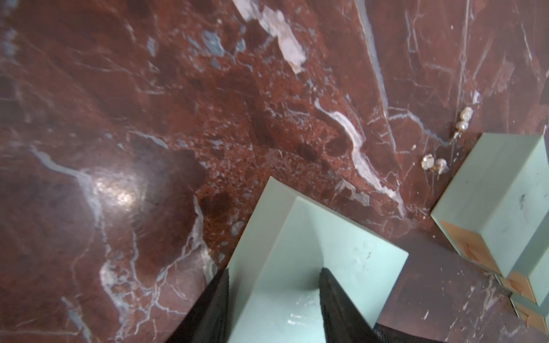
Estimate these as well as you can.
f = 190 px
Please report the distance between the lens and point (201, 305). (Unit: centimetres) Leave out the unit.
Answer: 7.1
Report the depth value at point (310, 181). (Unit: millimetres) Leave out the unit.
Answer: 124
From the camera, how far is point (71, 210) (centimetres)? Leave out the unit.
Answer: 8.4
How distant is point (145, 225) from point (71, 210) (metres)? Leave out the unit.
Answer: 0.029
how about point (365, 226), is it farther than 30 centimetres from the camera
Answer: No
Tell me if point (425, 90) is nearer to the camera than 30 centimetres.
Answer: Yes
